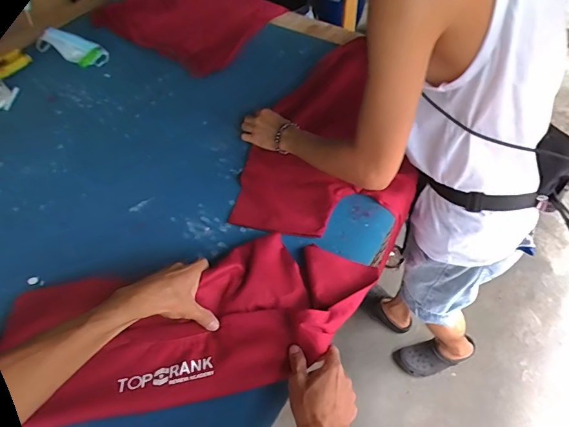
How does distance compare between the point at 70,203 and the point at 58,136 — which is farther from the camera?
the point at 58,136

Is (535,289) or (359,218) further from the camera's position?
(535,289)

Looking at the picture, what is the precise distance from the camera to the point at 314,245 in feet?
2.245

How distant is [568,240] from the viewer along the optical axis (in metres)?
1.713

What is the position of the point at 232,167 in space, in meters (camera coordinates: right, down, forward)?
(-0.108, -0.096, 0.800)

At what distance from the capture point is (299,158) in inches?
30.62

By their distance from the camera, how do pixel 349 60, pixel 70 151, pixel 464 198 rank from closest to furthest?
pixel 464 198, pixel 70 151, pixel 349 60

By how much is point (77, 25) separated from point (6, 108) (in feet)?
1.440

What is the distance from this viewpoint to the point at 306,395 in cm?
48.4

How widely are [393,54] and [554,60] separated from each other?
0.273m

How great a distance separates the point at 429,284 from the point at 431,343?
581 mm

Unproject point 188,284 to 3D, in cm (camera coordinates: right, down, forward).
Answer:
(-14.1, 10.4, 56.5)

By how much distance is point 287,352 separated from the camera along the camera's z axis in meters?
0.568

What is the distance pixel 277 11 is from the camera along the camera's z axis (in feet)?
3.899

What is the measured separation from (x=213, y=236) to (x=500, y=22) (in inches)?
21.35

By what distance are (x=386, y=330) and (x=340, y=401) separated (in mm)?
1035

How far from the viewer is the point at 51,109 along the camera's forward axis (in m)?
0.930

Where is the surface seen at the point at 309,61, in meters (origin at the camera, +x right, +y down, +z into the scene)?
(0.071, -0.422, 1.068)

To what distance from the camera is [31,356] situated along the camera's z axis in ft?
1.427

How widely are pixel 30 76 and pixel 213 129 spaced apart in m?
0.533

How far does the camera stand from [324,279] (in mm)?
634

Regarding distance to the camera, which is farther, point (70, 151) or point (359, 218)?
point (70, 151)

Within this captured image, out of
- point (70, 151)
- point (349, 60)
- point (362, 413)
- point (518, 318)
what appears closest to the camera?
point (70, 151)
